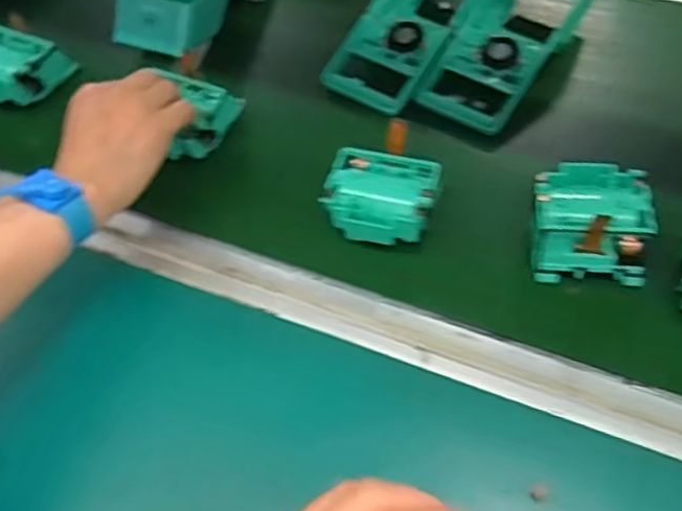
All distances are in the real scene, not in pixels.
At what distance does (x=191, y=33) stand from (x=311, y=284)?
11.50 inches

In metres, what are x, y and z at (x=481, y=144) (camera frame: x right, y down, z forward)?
(0.120, -0.094, 0.578)

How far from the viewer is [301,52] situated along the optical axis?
65.6 centimetres

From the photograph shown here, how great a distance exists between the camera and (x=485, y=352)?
0.45 m

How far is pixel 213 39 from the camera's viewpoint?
66.9cm

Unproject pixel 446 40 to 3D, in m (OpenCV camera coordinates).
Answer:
(0.093, -0.189, 0.598)

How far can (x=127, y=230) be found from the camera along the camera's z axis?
1.742 ft

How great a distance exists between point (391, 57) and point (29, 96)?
32.6 cm

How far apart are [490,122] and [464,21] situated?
0.354 ft

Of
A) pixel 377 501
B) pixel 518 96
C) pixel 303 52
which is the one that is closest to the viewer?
pixel 377 501

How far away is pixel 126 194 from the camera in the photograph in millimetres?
474

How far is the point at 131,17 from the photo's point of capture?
0.63 m

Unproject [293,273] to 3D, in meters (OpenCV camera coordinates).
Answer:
(-0.034, 0.013, 0.494)

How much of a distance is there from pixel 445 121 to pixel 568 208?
0.514 ft

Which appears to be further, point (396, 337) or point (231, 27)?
point (231, 27)

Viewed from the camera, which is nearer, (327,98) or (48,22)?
(327,98)

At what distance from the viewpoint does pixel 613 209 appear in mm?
467

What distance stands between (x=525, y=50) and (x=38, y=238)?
42.4 centimetres

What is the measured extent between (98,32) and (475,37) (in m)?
0.38

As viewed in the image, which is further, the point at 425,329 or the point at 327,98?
the point at 327,98

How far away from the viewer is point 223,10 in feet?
2.17

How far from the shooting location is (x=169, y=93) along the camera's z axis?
1.654 feet

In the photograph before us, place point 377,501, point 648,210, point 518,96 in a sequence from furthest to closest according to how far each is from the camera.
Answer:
point 518,96 → point 648,210 → point 377,501
